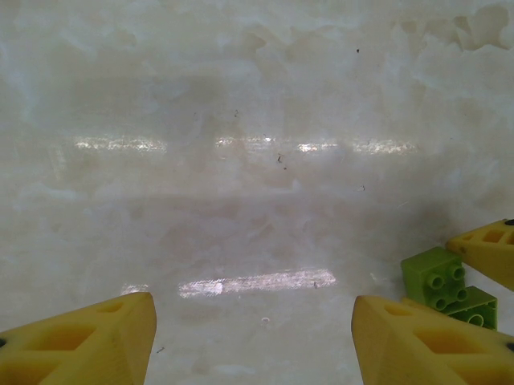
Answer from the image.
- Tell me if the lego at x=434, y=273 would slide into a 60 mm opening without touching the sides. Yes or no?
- Yes
